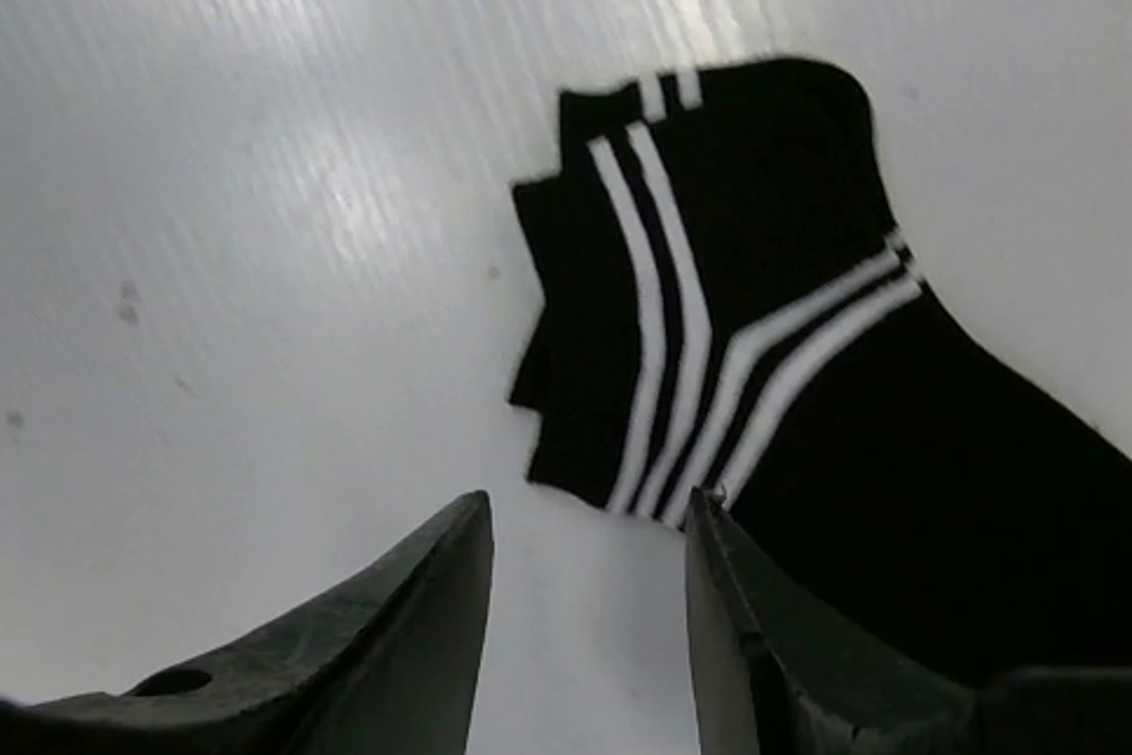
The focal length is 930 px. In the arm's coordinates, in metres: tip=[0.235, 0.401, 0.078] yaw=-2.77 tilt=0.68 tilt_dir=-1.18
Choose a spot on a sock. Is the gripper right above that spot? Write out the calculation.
Sock: at (910, 479)
Spot straight below the gripper: (603, 432)
Gap right in the picture ≈ 0.070 m
Gap up in the picture ≈ -0.010 m
Picture right, in the arm's axes = (cos(yaw), sin(yaw)) = (cos(-2.77), sin(-2.77)) = (-0.932, -0.363)
Picture up, in the arm's axes = (-sin(yaw), cos(yaw)) = (0.363, -0.932)
Move = gap right · picture right + gap up · picture up = 0.070 · (-0.932, -0.363) + (-0.010) · (0.363, -0.932) = (-0.069, -0.016) m
Goal = tip + move = (0.235, 0.401) + (-0.069, -0.016) = (0.166, 0.385) m
Distance to move = √((-0.069)² + (-0.016)²) = 0.071 m
Lined up (within 0.02 m)? 0.071 ≥ 0.02, so no
